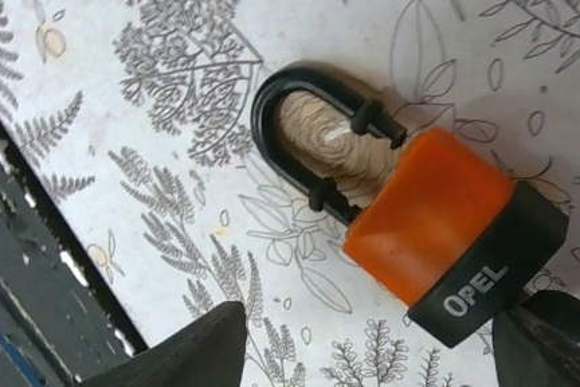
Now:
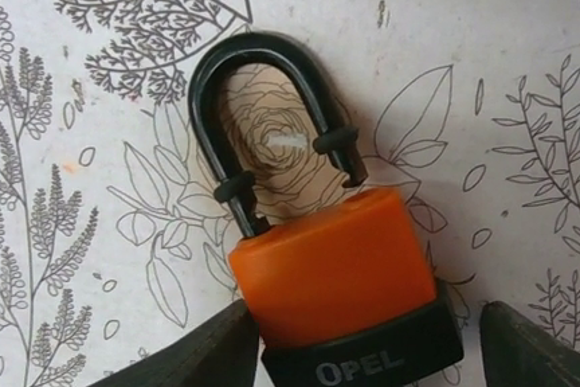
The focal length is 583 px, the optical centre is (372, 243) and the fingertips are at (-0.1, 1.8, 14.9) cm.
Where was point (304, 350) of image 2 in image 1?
[428, 295]
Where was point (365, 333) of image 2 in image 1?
[463, 259]
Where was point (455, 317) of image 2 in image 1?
[555, 204]
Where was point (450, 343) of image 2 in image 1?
[541, 230]
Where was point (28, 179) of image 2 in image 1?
[203, 252]
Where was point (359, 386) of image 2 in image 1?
[485, 305]
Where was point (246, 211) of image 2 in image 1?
[337, 207]
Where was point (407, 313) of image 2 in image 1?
[488, 222]
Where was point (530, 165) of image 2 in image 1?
[539, 33]
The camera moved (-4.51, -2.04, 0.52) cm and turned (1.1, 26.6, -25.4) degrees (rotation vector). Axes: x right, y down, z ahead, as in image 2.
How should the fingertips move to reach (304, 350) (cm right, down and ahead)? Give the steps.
In image 1: (428, 295)
Lens distortion: small
With the camera's turn undone = (428, 295) rotated by (-1.1, -26.6, 25.4) degrees = (122, 268)
Shift in x = 122 - 304 = -182 px
Pixels from centre = 122 - 372 = -250 px
Depth = (focal length * move right - pixels from centre * move ahead) / shift = (583 * (-4.51) - (-250) * 0.52) / (-182) = (-2629.33 - (-130)) / (-182) = -2499.33 / (-182) = 13.7 cm
Right of the camera = (x - centre x) * depth / focal length = (304 - 372) * 13.7 / 583 = -1.6 cm
Down from the camera = (y - centre y) * depth / focal length = (350 - 243) * 13.7 / 583 = 2.5 cm
Offset = (right, down, depth) - fingertips = (-1.6, 2.5, 13.7) - (-0.1, 1.8, 14.9) = (-1.5, 0.7, -1.2) cm
Would closing now pinch that exact spot? yes
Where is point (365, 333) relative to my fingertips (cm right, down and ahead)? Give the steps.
In image 1: (463, 259)
Lens distortion: small
With the camera's turn undone = (463, 259) rotated by (-1.1, -26.6, 25.4) degrees = (176, 248)
Shift in x = 176 - 365 = -189 px
Pixels from centre = 176 - 372 = -196 px
Depth = (focal length * move right - pixels from centre * move ahead) / shift = (583 * (-4.51) - (-196) * 0.52) / (-189) = (-2629.33 - (-101.92)) / (-189) = -2527.41 / (-189) = 13.4 cm
Right of the camera = (x - centre x) * depth / focal length = (365 - 372) * 13.4 / 583 = -0.2 cm
Down from the camera = (y - centre y) * depth / focal length = (333 - 243) * 13.4 / 583 = 2.1 cm
Offset = (right, down, depth) - fingertips = (-0.2, 2.1, 13.4) - (-0.1, 1.8, 14.9) = (-0.1, 0.3, -1.5) cm
Would closing now pinch that exact spot? maybe
